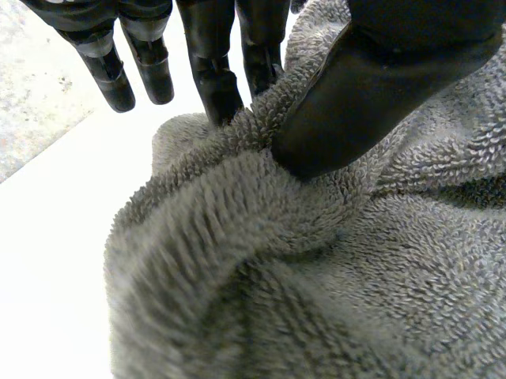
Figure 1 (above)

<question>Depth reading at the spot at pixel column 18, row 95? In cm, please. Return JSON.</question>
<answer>{"answer_cm": 52.1}</answer>
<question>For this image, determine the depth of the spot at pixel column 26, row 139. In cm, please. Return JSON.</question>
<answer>{"answer_cm": 53.1}</answer>
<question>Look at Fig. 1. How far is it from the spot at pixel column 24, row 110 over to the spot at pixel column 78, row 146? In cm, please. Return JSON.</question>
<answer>{"answer_cm": 12.9}</answer>
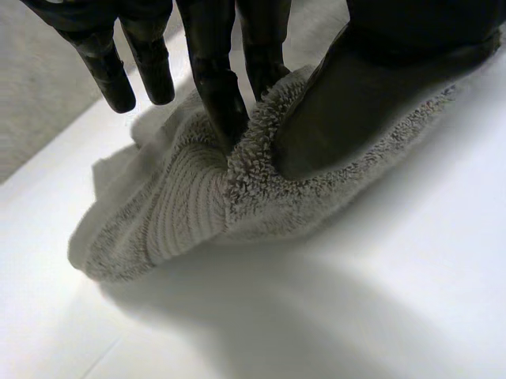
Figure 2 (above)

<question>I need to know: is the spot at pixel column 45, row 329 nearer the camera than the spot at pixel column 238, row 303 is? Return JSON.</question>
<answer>{"answer": false}</answer>
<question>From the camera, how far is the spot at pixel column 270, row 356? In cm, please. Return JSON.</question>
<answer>{"answer_cm": 16.6}</answer>
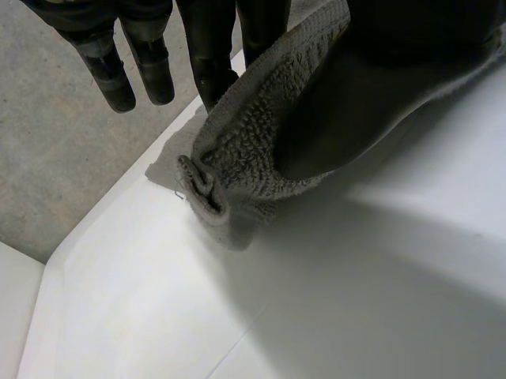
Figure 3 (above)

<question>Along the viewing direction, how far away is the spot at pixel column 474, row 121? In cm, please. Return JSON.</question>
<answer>{"answer_cm": 14.0}</answer>
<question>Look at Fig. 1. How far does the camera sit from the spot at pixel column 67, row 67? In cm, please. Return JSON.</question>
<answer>{"answer_cm": 58.4}</answer>
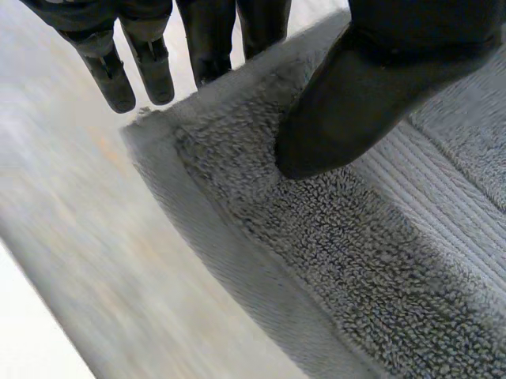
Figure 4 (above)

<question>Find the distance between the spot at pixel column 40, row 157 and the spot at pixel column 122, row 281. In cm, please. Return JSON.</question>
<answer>{"answer_cm": 25.9}</answer>
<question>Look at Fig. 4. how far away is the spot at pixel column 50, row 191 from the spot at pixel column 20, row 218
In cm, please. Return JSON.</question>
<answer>{"answer_cm": 6.4}</answer>
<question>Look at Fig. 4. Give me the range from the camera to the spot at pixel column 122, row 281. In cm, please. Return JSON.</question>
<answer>{"answer_cm": 50.9}</answer>
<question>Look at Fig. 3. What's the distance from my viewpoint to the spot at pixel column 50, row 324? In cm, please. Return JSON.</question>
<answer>{"answer_cm": 32.4}</answer>
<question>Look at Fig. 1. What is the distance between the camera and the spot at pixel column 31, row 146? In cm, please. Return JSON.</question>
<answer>{"answer_cm": 53.8}</answer>
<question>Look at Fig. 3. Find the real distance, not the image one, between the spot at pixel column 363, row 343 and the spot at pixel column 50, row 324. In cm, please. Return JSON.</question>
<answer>{"answer_cm": 34.3}</answer>
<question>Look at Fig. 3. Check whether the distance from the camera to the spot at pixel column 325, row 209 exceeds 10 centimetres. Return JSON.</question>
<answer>{"answer": true}</answer>
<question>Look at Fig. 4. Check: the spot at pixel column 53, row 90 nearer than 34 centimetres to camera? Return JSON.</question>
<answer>{"answer": false}</answer>
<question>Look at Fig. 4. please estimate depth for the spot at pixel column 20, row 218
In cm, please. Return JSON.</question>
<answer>{"answer_cm": 51.4}</answer>
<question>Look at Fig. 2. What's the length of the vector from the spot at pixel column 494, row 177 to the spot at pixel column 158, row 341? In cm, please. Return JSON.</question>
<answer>{"answer_cm": 23.1}</answer>
